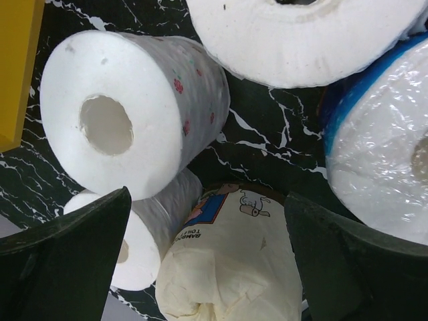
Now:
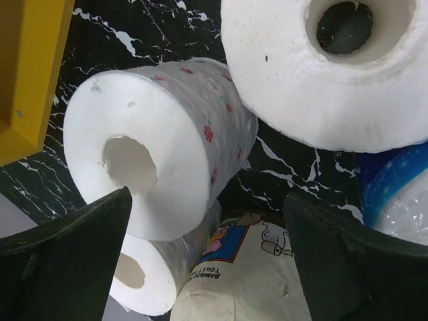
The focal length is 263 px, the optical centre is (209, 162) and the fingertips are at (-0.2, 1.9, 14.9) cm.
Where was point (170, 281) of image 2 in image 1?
[153, 248]
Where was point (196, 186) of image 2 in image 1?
[169, 135]
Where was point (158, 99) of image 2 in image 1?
[129, 53]
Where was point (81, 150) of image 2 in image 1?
[59, 116]
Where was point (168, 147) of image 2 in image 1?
[142, 100]
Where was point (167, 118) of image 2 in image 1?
[139, 71]
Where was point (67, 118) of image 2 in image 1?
[44, 85]
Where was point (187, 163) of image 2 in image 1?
[159, 113]
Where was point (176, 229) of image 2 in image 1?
[152, 184]
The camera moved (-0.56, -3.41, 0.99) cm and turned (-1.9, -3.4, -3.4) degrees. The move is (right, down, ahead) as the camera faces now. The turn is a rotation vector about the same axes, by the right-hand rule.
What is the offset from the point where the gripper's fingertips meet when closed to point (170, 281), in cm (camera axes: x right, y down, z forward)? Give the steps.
Same point in image 1: (153, 248)
Lens distortion: small
Corrected for the turn = (153, 248) rotated by (1.9, 3.4, 3.4) degrees = (165, 235)
Shift in y = 235 - 281 = -46 px
Pixels from centre = 235 - 162 = 73 px
Depth = (focal length * move down - pixels from centre * move ahead) / shift = (263 * (-3.41) - 73 * 0.99) / (-46) = (-896.83 - 72.27) / (-46) = -969.1 / (-46) = 21.1 cm
Right of the camera = (x - centre x) * depth / focal length = (170 - 209) * 21.1 / 263 = -3.1 cm
Down from the camera = (y - centre y) * depth / focal length = (281 - 162) * 21.1 / 263 = 9.5 cm
Offset = (right, down, depth) - fingertips = (-3.1, 9.5, 21.1) - (-0.2, 1.9, 14.9) = (-2.9, 7.6, 6.2) cm
Would the fingertips close on that exact spot? no
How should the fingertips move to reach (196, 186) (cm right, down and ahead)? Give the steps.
Same point in image 1: (169, 135)
Lens distortion: small
Corrected for the turn = (169, 135) rotated by (1.9, 3.4, 3.4) degrees = (187, 125)
Shift in y = 125 - 186 = -61 px
Pixels from centre = 125 - 162 = -37 px
Depth = (focal length * move down - pixels from centre * move ahead) / shift = (263 * (-3.41) - (-37) * 0.99) / (-61) = (-896.83 - (-36.63)) / (-61) = -860.2 / (-61) = 14.1 cm
Right of the camera = (x - centre x) * depth / focal length = (196 - 209) * 14.1 / 263 = -0.7 cm
Down from the camera = (y - centre y) * depth / focal length = (186 - 162) * 14.1 / 263 = 1.3 cm
Offset = (right, down, depth) - fingertips = (-0.7, 1.3, 14.1) - (-0.2, 1.9, 14.9) = (-0.5, -0.6, -0.8) cm
Would the fingertips close on that exact spot? maybe
